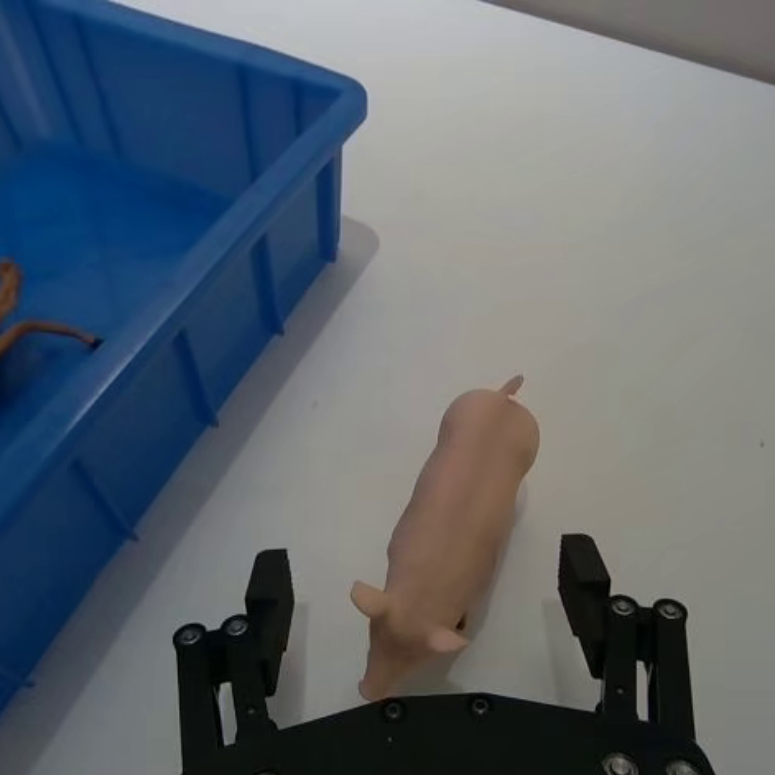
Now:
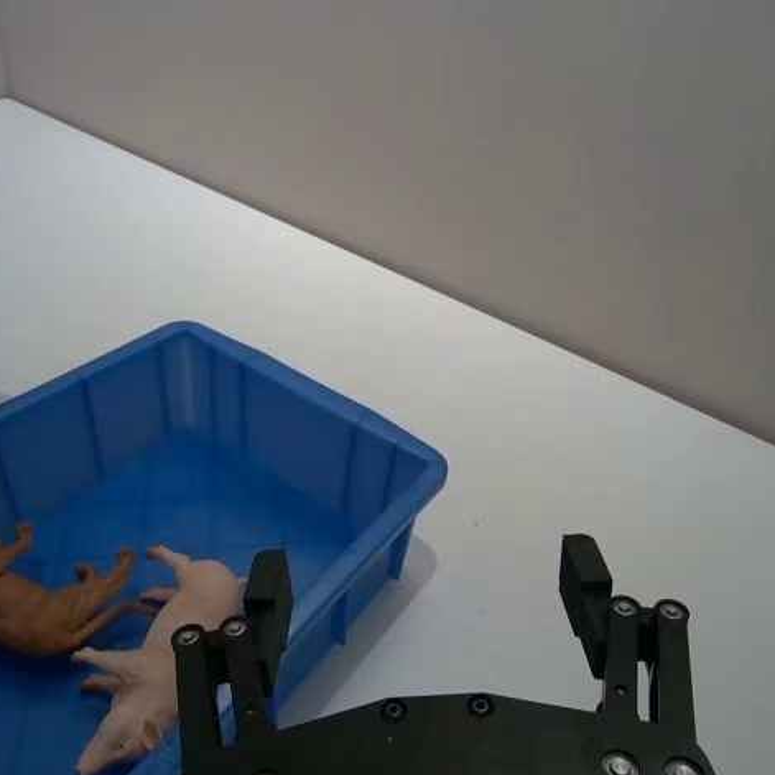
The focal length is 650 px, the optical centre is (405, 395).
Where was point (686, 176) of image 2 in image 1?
out of view
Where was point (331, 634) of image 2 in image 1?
[263, 317]
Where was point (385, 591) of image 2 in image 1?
[322, 279]
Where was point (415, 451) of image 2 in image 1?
[323, 81]
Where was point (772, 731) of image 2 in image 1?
[769, 348]
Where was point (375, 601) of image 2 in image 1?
[312, 289]
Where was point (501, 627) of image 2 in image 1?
[462, 294]
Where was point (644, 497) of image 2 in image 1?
[609, 147]
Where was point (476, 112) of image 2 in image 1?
out of view
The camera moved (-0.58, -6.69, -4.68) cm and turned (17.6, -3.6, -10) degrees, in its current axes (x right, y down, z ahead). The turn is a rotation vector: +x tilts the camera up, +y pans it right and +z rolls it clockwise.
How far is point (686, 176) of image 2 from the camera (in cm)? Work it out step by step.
Match in image 1: out of view, so can't triangulate
Depth: about 44.4 cm
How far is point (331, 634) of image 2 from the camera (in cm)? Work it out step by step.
Match in image 1: (263, 317)
Lens distortion: small
Without the rotation = (263, 317) rotated by (-17.6, 3.6, 10) degrees = (303, 497)
Disparity in y = 497 - 634 = -137 px
Pixels from centre = 497 - 395 = 102 px
Depth = (focal length * move down - pixels from centre * move ahead) / disparity = (650 * (-6.69) - 102 * (-4.68)) / (-137) = (-4348.5 - (-477.36)) / (-137) = -3871.14 / (-137) = 28.3 cm
